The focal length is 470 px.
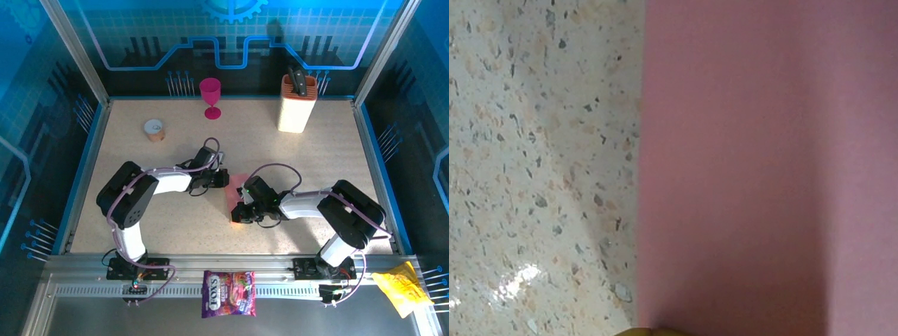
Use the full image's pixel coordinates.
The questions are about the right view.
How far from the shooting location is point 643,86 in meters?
0.083

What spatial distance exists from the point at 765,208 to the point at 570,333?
6.6 cm

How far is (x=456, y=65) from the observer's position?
12.2cm

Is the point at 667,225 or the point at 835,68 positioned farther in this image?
the point at 667,225

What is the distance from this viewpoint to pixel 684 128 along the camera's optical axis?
0.254 feet

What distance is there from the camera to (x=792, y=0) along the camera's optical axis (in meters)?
0.063

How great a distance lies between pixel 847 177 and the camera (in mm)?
64

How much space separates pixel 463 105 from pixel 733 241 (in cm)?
8.7

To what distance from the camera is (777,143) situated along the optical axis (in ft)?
0.226

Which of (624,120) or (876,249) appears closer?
(876,249)

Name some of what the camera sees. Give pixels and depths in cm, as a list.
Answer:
- paper (836, 128): 6.4 cm

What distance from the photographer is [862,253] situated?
6.5cm

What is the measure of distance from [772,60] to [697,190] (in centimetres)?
2.4

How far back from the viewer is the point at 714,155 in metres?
0.075

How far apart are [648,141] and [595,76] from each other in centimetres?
1.8

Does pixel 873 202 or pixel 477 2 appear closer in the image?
pixel 873 202

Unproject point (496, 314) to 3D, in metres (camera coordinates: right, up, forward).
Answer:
(-0.053, -0.044, 0.135)

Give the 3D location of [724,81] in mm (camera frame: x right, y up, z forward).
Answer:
(8, 13, 71)
